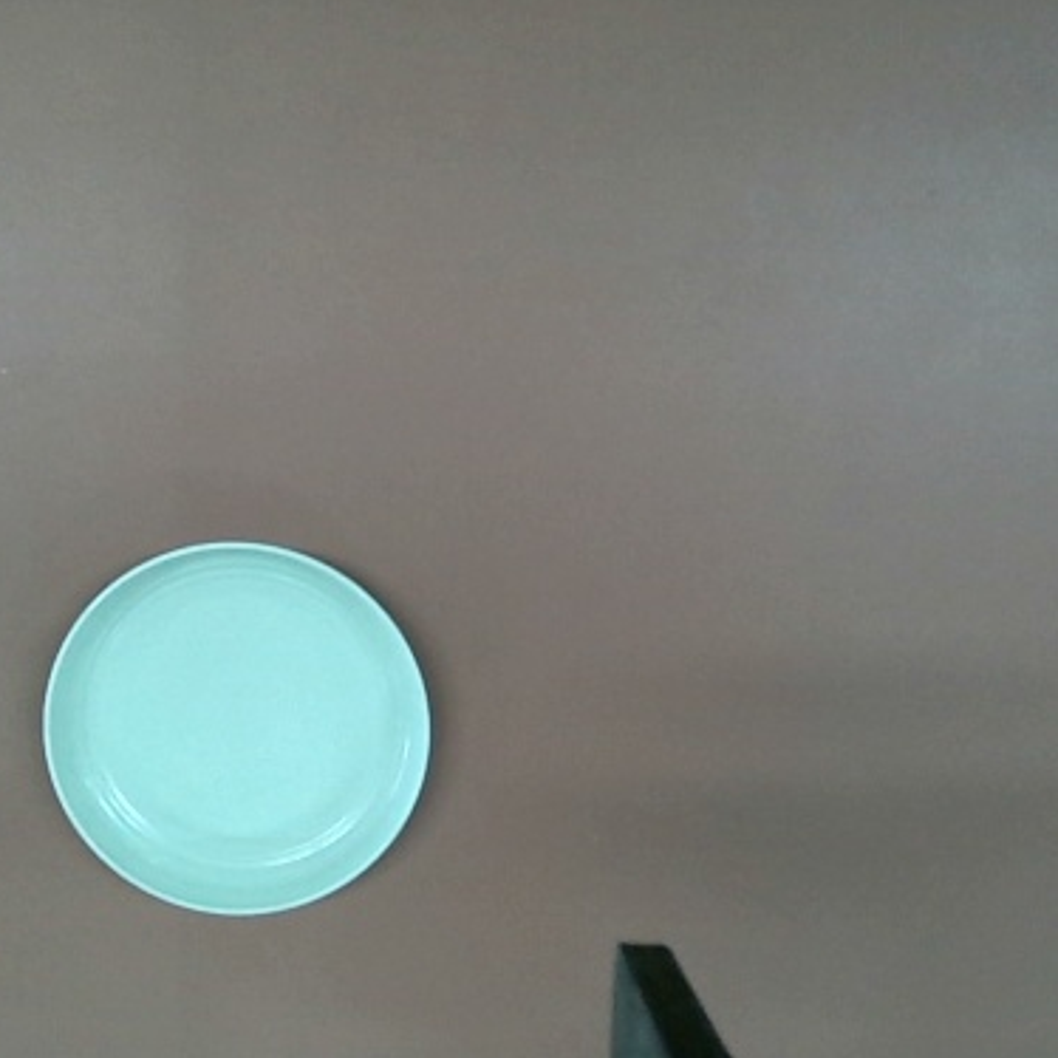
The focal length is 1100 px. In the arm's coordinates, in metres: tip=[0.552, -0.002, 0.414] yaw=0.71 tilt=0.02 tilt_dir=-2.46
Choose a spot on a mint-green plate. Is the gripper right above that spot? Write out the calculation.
Mint-green plate: pixel (233, 719)
Spot straight below the gripper: (359, 598)
Gap right in the image ≈ -0.069 m
Gap up in the image ≈ -0.068 m
Image right, in the arm's axes = (cos(yaw), sin(yaw)) = (cos(0.71), sin(0.71)) = (0.758, 0.652)
Image up, in the arm's axes = (-sin(yaw), cos(yaw)) = (-0.652, 0.758)
Move = gap right × image right + gap up × image up = -0.069 × (0.758, 0.652) + (-0.068) × (-0.652, 0.758) = (-0.008, -0.097) m
New position = tip + move = (0.552, -0.002) + (-0.008, -0.097) = (0.544, -0.099) m
Distance to move = √((-0.008)² + (-0.097)²) = 0.097 m
Lined up (within 0.02 m)? 0.097 ≥ 0.02, so no
